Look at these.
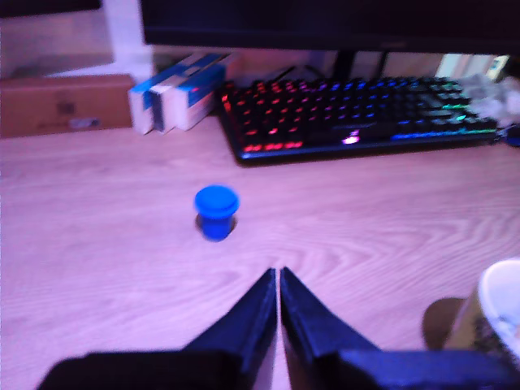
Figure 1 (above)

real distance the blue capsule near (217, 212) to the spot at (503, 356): 201 mm
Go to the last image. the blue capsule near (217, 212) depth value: 288 mm
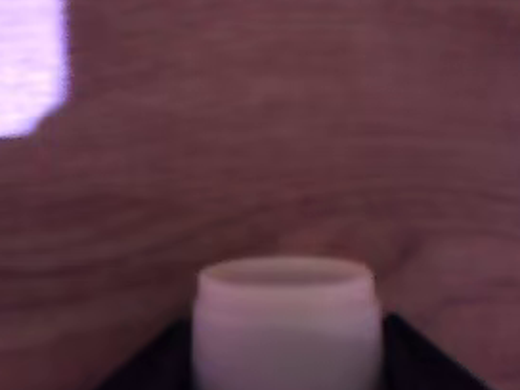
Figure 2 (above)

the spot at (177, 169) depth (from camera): 129 mm
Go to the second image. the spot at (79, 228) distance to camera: 129 mm
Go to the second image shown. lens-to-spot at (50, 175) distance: 127 mm
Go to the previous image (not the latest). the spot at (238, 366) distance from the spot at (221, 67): 451 mm
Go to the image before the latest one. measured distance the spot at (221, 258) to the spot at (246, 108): 189 mm
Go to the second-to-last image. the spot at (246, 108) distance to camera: 416 mm
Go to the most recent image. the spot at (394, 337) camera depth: 120 mm
